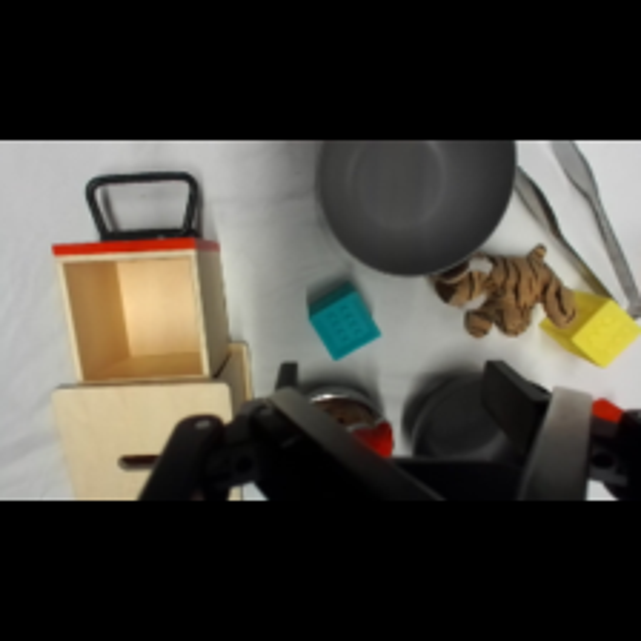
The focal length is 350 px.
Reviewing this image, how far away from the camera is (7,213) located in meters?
0.35

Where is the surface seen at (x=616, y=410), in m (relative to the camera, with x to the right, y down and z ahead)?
(0.369, 0.108, 0.433)

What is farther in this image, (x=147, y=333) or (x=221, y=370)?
(x=147, y=333)

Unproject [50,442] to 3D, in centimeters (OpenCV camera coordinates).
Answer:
(-33.5, 14.5, 42.7)

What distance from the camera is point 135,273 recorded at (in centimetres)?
37.4

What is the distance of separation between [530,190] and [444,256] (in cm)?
12.8

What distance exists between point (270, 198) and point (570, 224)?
0.33 m

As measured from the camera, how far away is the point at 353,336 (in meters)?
0.36

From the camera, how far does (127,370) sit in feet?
1.12

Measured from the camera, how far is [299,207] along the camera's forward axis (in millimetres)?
370

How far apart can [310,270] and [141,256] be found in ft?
0.56

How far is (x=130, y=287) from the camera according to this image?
14.86 inches

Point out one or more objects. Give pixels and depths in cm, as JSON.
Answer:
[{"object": "light tan wooden box", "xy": [135, 436], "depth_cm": 31.7}, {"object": "teal cube", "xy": [344, 319], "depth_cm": 35.6}, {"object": "yellow block", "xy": [602, 327], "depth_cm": 36.8}, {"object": "orange-brown drawer", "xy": [138, 313], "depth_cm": 38.4}, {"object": "white table", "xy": [273, 216], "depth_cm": 37.0}, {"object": "toy tiger", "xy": [502, 290], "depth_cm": 34.6}]

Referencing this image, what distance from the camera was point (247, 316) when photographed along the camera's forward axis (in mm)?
399

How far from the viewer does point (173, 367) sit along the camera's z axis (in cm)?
34.7

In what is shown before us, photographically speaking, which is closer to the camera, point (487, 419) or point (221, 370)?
point (221, 370)

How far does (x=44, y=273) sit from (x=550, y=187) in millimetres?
552

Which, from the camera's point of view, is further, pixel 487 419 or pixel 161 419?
pixel 487 419
